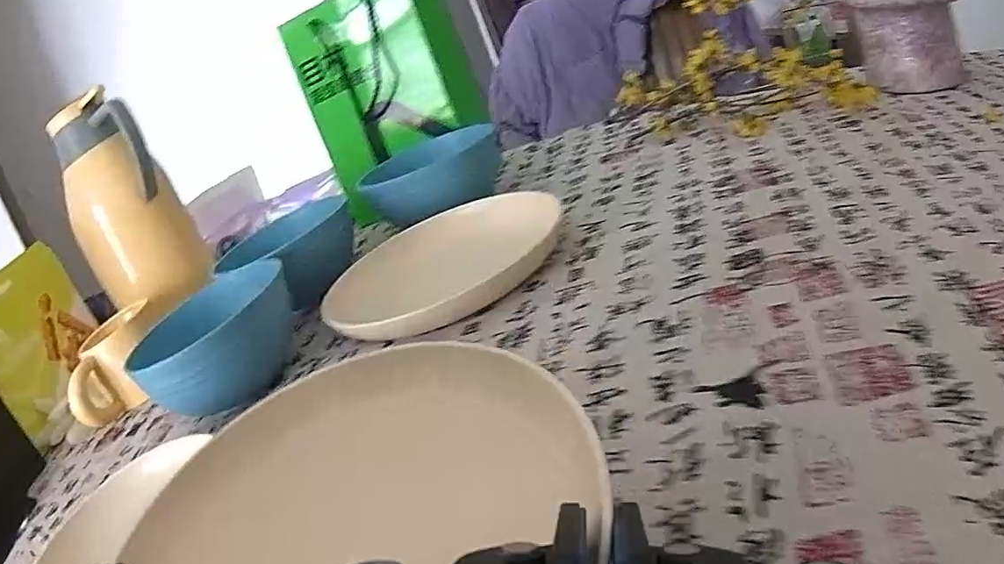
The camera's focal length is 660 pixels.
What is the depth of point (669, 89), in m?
0.636
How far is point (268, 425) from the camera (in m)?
0.218
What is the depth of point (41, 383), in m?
0.544
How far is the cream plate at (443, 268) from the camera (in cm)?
48.5
